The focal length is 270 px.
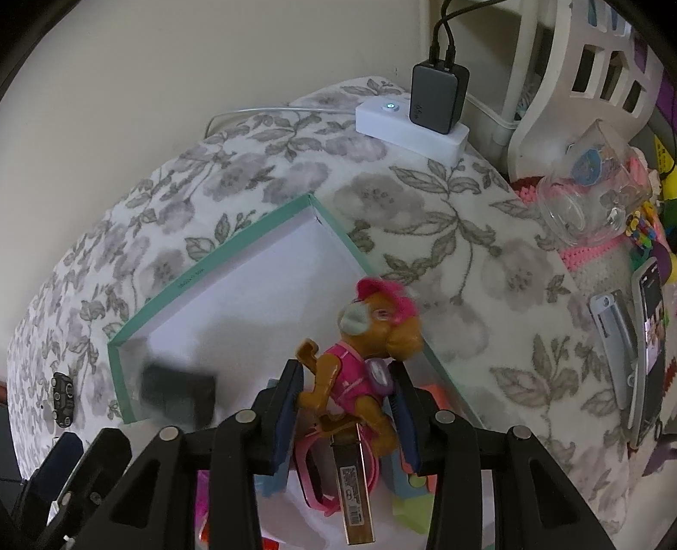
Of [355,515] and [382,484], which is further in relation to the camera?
[382,484]

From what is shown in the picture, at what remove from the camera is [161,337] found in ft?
0.620

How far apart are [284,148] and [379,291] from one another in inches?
8.77

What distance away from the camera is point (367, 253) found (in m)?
0.197

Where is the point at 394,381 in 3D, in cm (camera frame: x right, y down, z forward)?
(2.2, 4.1, 9.6)

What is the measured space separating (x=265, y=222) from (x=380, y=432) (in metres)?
0.159

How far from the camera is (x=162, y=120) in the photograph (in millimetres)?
275

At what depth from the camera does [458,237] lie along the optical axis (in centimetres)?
19.2

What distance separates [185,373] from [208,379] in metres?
0.023

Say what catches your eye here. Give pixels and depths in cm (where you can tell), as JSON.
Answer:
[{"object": "dark adapter", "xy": [438, 99], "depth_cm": 17.6}, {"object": "pink band", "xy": [313, 475]}, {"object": "toy dog", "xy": [363, 368], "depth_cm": 9.8}, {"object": "white power strip", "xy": [406, 128], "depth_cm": 22.2}, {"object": "gold stick", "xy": [355, 480], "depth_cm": 10.1}]

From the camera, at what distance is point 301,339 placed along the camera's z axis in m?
0.173

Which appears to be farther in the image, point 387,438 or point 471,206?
point 471,206

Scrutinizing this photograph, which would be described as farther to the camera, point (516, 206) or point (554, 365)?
point (516, 206)

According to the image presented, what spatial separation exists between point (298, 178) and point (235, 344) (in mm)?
160

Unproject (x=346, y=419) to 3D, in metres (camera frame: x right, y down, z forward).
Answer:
(0.003, 0.063, 0.103)

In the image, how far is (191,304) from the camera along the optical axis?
196 mm

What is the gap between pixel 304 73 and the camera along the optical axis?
1.021 feet

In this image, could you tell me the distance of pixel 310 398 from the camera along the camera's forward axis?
0.092 m
